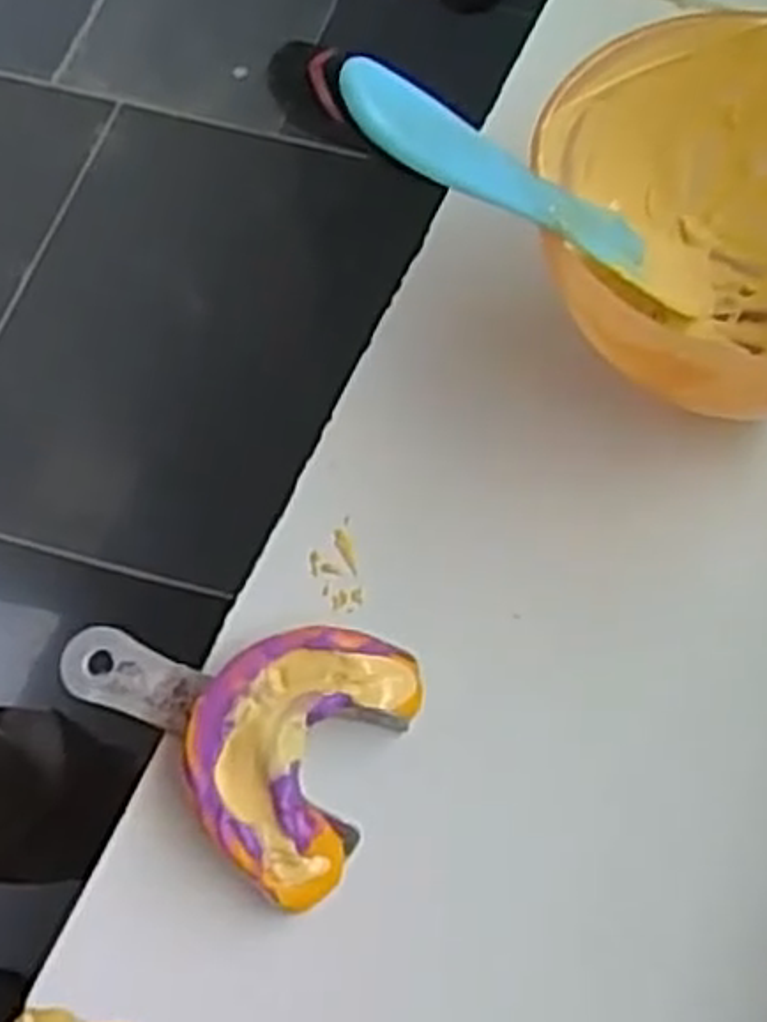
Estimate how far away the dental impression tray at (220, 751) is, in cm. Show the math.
Edge pixels: (62, 685), (424, 685)
Real size ≈ 9.8 cm
Size in pixels = 424 − 62 = 362 px
Focal length ≈ 1170 px
Depth = focal length × real size / size in pixels = 1170 × 9.8 / 362 = 31.7 cm
